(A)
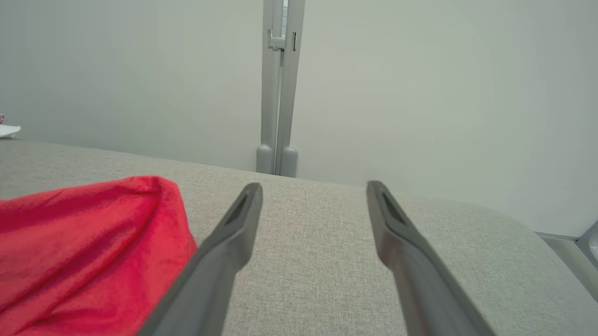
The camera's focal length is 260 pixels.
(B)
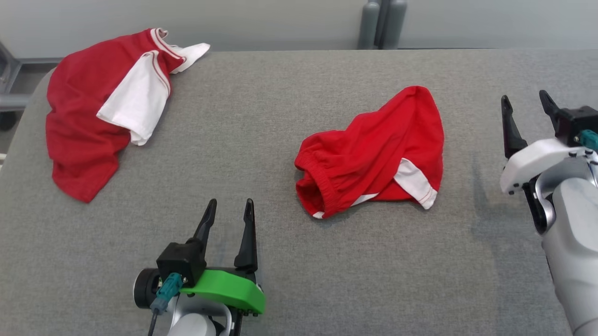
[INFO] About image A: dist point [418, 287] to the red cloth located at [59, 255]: 18.3 cm.
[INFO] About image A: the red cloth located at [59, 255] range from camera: 14.5 cm.
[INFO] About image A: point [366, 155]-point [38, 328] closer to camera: Point [38, 328].
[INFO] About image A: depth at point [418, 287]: 6.4 cm.
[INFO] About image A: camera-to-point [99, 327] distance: 13.9 cm.
